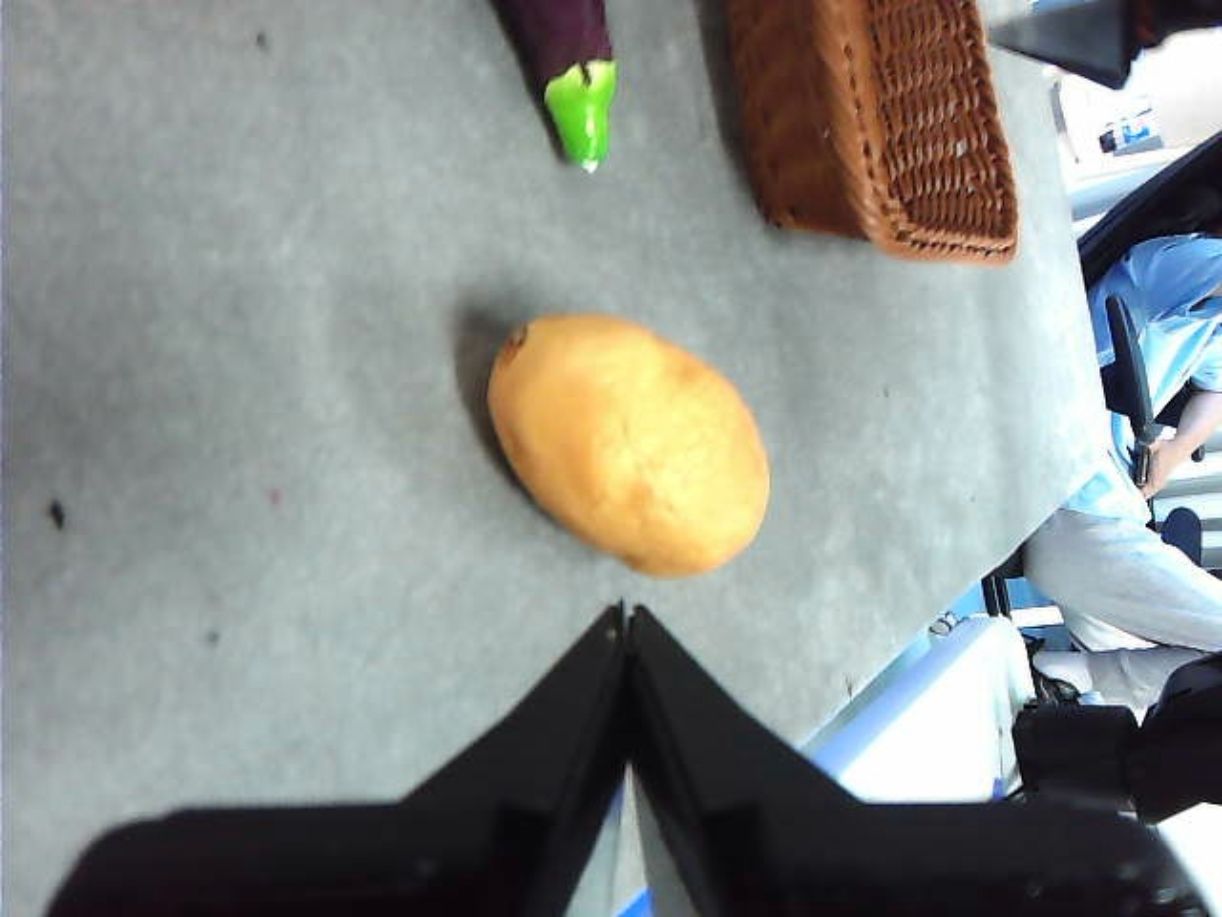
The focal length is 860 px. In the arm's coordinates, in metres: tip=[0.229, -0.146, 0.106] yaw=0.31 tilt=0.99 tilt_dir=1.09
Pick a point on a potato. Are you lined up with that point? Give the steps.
Potato: pixel (631, 446)
Where the gripper would land if lowered vertically: (303, 659)
Error right in the picture ~ 0.058 m
Error up in the picture ~ 0.053 m
Picture right, in the arm's axes = (cos(yaw), sin(yaw)) = (cos(0.31), sin(0.31)) = (0.952, 0.305)
Picture up, in the arm's axes = (-sin(yaw), cos(yaw)) = (-0.305, 0.952)
Move = error right * picture right + error up * picture up = 0.058 * (0.952, 0.305) + 0.053 * (-0.305, 0.952) = (0.039, 0.068) m
Goal = tip + move = (0.229, -0.146) + (0.039, 0.068) = (0.268, -0.078) m
Length of the move = sqrt(0.039**2 + 0.068**2) = 0.078 m
Lined up (within 0.02 m)? 0.078 >= 0.02, so no
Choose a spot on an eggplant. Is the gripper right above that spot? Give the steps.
Eggplant: pixel (569, 65)
Where the gripper would land if lowered vertically: (303, 659)
Error right in the picture ~ 0.055 m
Error up in the picture ~ 0.180 m
Picture right, in the arm's axes = (cos(yaw), sin(yaw)) = (cos(0.31), sin(0.31)) = (0.952, 0.305)
Picture up, in the arm's axes = (-sin(yaw), cos(yaw)) = (-0.305, 0.952)
Move = error right * picture right + error up * picture up = 0.055 * (0.952, 0.305) + 0.180 * (-0.305, 0.952) = (-0.003, 0.188) m
Goal = tip + move = (0.229, -0.146) + (-0.003, 0.188) = (0.226, 0.042) m
Length of the move = sqrt((-0.003)**2 + 0.188**2) = 0.188 m
Lined up (within 0.02 m)? 0.188 >= 0.02, so no
